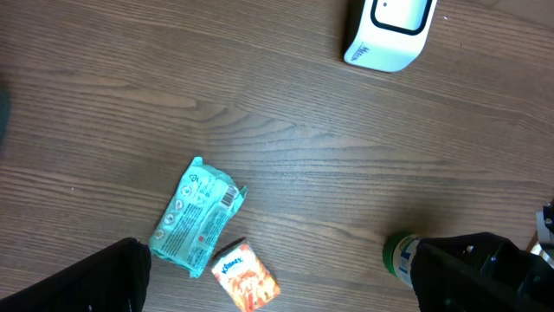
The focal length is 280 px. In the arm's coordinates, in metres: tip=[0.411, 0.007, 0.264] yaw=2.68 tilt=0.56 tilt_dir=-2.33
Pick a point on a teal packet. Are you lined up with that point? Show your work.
Teal packet: pixel (209, 198)
Spot straight below the gripper: (238, 199)
Offset right in the image ~ -0.035 m
Offset up in the image ~ 0.001 m
Image right, in the arm's axes = (cos(yaw), sin(yaw)) = (cos(2.68), sin(2.68)) = (-0.895, 0.445)
Image up, in the arm's axes = (-sin(yaw), cos(yaw)) = (-0.445, -0.895)
Move = offset right * image right + offset up * image up = -0.035 * (-0.895, 0.445) + 0.001 * (-0.445, -0.895) = (0.031, -0.016) m
Target = tip + move = (0.411, 0.007) + (0.031, -0.016) = (0.442, -0.009) m
Distance to move = sqrt(0.031**2 + (-0.016)**2) = 0.035 m
Lined up (within 0.02 m)? 0.035 >= 0.02, so no
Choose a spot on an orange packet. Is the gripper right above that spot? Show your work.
Orange packet: pixel (243, 276)
Spot straight below the gripper: (238, 199)
Offset right in the image ~ 0.007 m
Offset up in the image ~ -0.089 m
Image right, in the arm's axes = (cos(yaw), sin(yaw)) = (cos(2.68), sin(2.68)) = (-0.895, 0.445)
Image up, in the arm's axes = (-sin(yaw), cos(yaw)) = (-0.445, -0.895)
Move = offset right * image right + offset up * image up = 0.007 * (-0.895, 0.445) + (-0.089) * (-0.445, -0.895) = (0.033, 0.083) m
Target = tip + move = (0.411, 0.007) + (0.033, 0.083) = (0.444, 0.090) m
Distance to move = sqrt(0.033**2 + 0.083**2) = 0.089 m
Lined up (within 0.02 m)? 0.089 >= 0.02, so no
